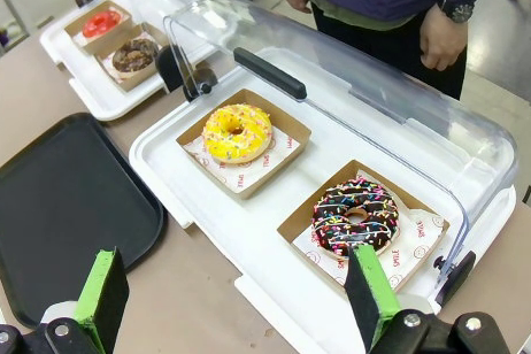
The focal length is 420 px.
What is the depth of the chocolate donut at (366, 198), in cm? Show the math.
Physical size ≈ 9.3 cm
Opposite edges: (312, 224), (397, 209)
Apparent size = √((397 - 312)² + (224 - 209)²) = 86 px
Depth = focal length · physical size / apparent size = 420 · 9.3 / 86 = 45.4 cm
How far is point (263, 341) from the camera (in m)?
0.39
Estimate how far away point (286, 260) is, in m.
0.45
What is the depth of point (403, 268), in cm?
40.3
